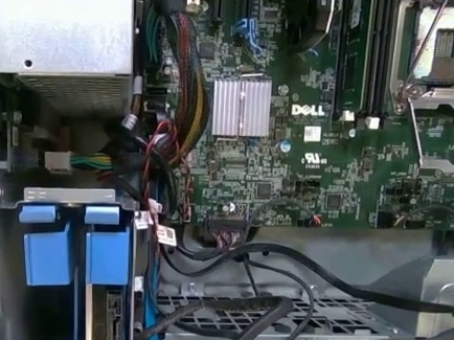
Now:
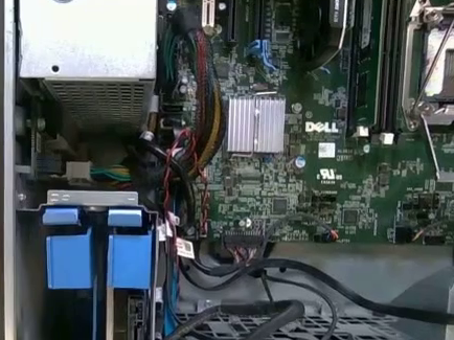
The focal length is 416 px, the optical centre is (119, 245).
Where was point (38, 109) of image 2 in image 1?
[13, 101]
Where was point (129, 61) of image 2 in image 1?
[104, 55]
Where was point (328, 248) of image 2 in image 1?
[311, 232]
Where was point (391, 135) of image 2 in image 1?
[377, 119]
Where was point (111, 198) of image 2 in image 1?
[88, 195]
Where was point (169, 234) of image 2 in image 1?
[151, 222]
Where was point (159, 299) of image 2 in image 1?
[139, 288]
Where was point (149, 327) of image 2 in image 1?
[128, 318]
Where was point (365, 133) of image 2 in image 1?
[351, 117]
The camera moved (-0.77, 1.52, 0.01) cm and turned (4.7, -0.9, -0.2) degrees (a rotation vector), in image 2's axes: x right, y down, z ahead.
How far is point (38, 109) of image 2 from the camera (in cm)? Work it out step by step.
Match in image 1: (13, 101)
Lens distortion: small
With the camera's turn undone = (13, 101) rotated by (-4.7, 0.9, 0.2) degrees = (23, 138)
Disparity in y = 138 - 109 = 29 px
Pixels from centre = 138 - 245 = -107 px
Depth = (focal length × move down - pixels from centre × move ahead) / disparity = (416 × 1.52 - (-107) × 0.01) / 29 = (632.32 - (-1.07)) / 29 = 633.39 / 29 = 21.8 cm
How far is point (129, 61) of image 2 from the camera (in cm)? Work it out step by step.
Match in image 1: (104, 55)
Lens distortion: small
With the camera's turn undone = (104, 55) rotated by (-4.7, 0.9, 0.2) degrees = (112, 95)
Disparity in y = 95 - 61 = 34 px
Pixels from centre = 95 - 245 = -150 px
Depth = (focal length × move down - pixels from centre × move ahead) / disparity = (416 × 1.52 - (-150) × 0.01) / 34 = (632.32 - (-1.5)) / 34 = 633.82 / 34 = 18.6 cm
